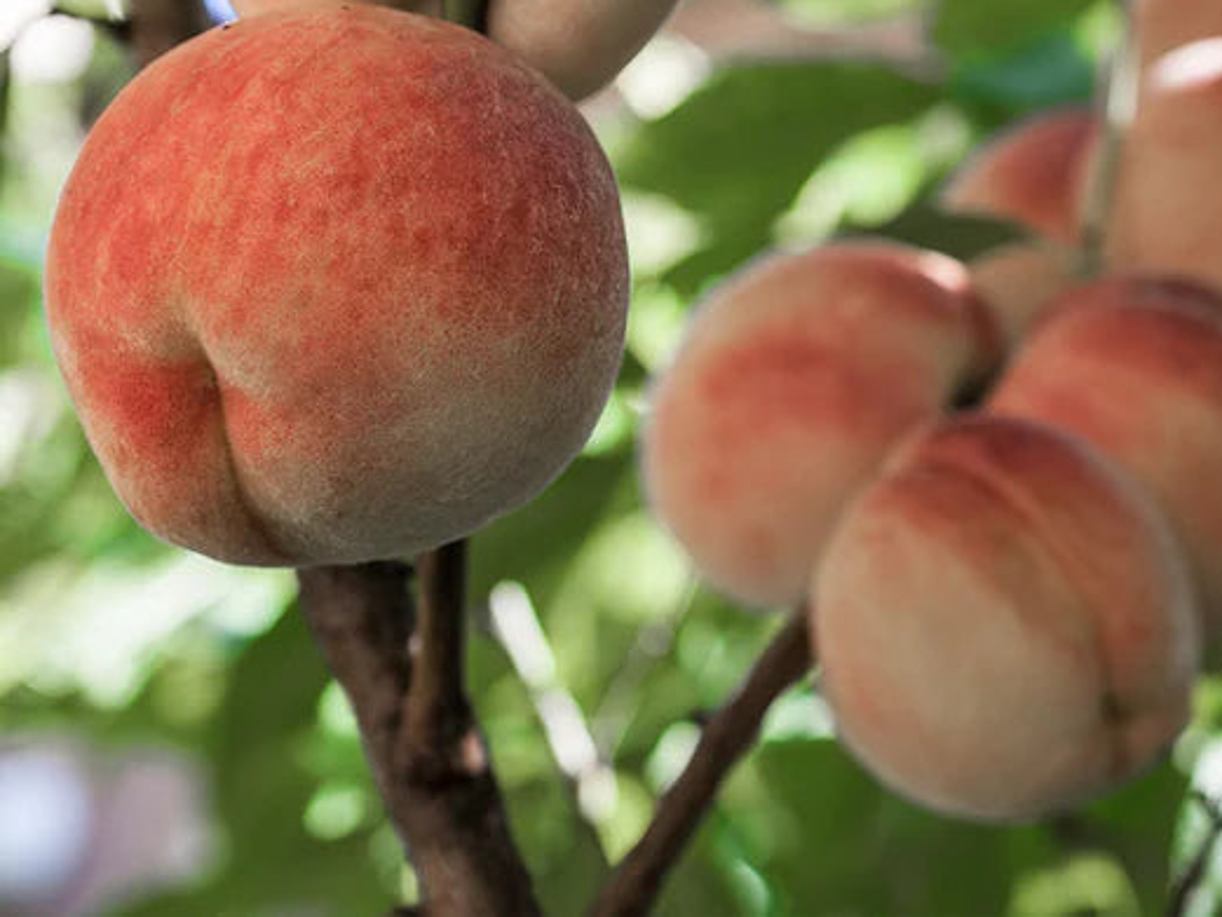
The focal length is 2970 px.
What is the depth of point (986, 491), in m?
0.511
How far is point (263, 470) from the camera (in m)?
0.376
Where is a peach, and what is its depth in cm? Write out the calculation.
Position in the image: (334, 284)
Edge pixels: (71, 388), (611, 181)
Span in pixels = √((611 − 71)² + (388 − 181)²) = 578 px
Physical span ≈ 7.3 cm
Distance = focal length × physical span ÷ span in pixels = 2970 × 7.3 ÷ 578 = 37.5 cm
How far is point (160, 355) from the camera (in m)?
0.377
